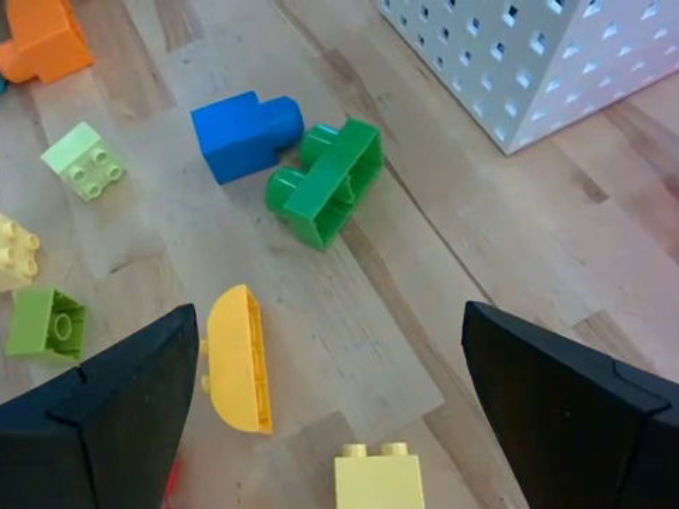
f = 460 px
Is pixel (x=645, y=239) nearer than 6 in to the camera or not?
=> nope
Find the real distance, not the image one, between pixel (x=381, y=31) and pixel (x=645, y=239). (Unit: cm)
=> 20.0 cm
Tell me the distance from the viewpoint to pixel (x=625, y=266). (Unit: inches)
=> 9.3 in
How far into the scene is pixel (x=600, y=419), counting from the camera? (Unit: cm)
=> 6.9 cm
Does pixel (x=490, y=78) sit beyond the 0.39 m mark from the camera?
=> nope
